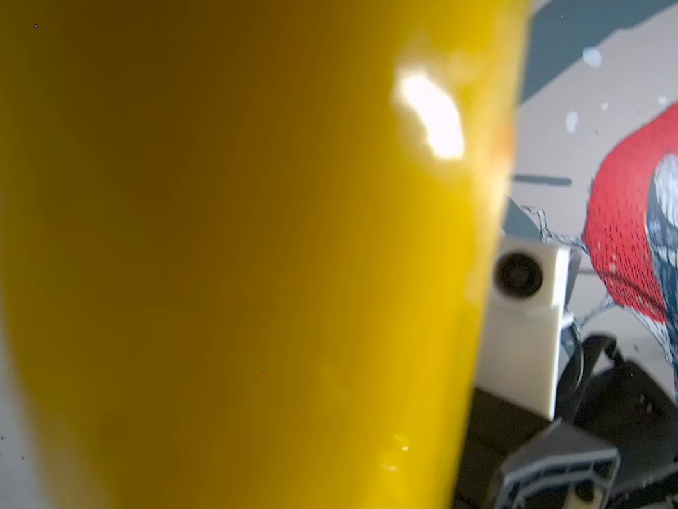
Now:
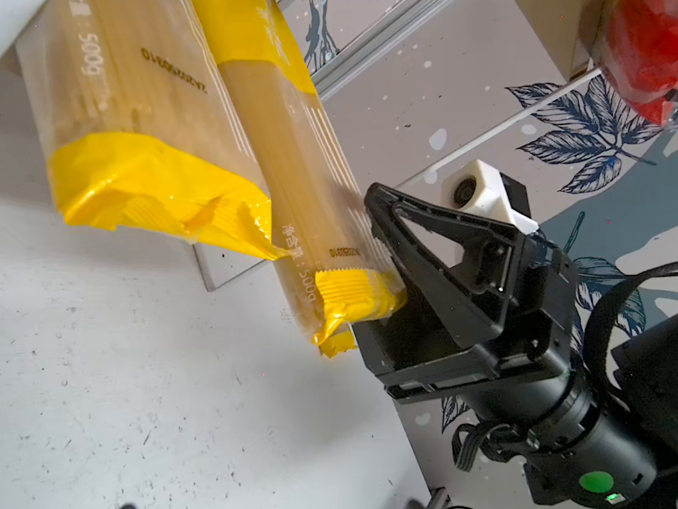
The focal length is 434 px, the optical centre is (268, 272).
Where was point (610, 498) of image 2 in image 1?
moved
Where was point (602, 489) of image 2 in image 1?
moved
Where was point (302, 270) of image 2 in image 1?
moved
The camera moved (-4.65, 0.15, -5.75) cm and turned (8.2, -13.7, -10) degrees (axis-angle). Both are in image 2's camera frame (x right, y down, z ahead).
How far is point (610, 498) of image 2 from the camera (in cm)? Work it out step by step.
In image 1: it moved, so can't triangulate
Depth ≈ 22.6 cm
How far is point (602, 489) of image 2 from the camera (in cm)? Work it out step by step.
In image 1: it moved, so can't triangulate
Depth ≈ 22.4 cm
